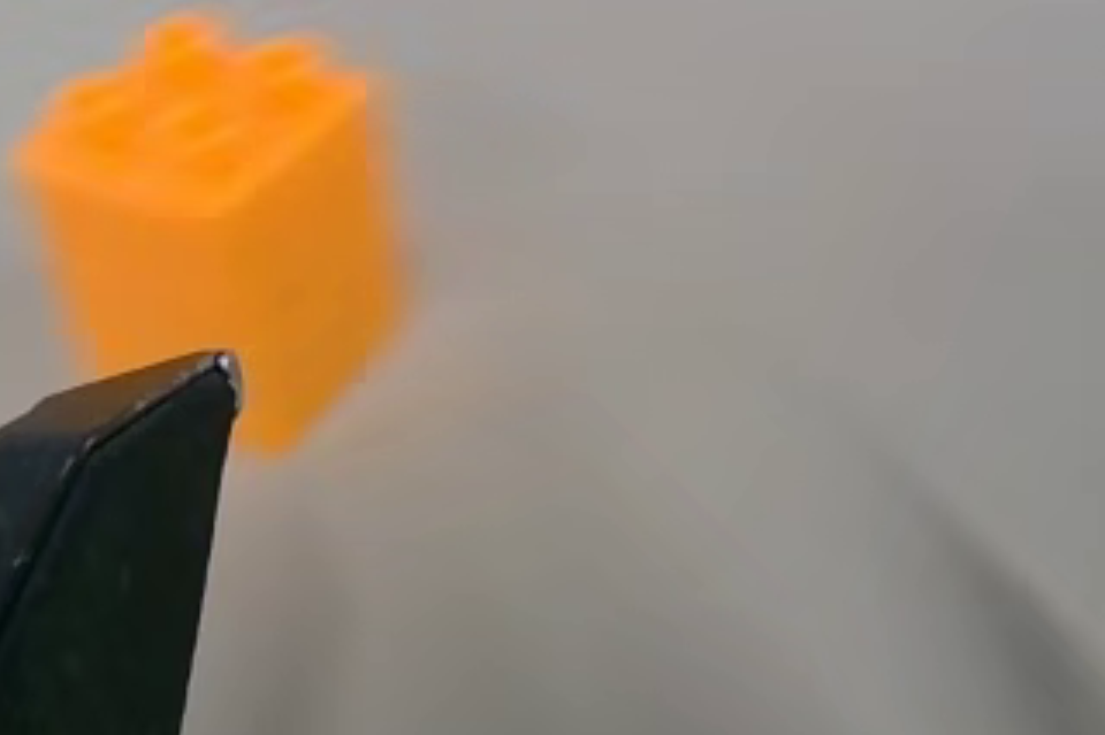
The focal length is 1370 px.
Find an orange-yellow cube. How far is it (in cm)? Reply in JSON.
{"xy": [215, 205], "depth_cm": 15.4}
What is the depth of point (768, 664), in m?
0.148
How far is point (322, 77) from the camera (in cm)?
17.1
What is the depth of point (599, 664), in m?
0.148
